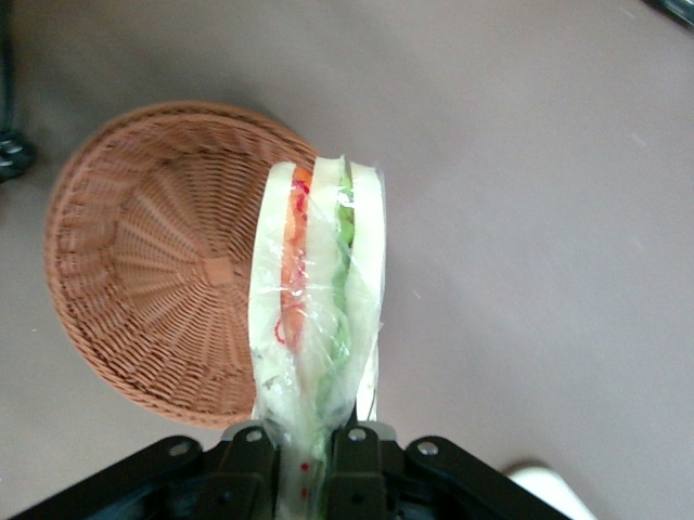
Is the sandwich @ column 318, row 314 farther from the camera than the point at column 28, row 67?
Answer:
no
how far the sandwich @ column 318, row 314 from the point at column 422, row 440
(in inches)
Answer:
2in
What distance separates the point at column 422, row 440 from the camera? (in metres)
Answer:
It's 0.11m away.
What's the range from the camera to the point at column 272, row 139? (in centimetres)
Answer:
Maybe 33cm.
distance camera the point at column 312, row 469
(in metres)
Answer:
Looks like 0.12m.
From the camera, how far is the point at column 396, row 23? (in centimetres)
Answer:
The camera is 35cm from the point at column 396, row 23.
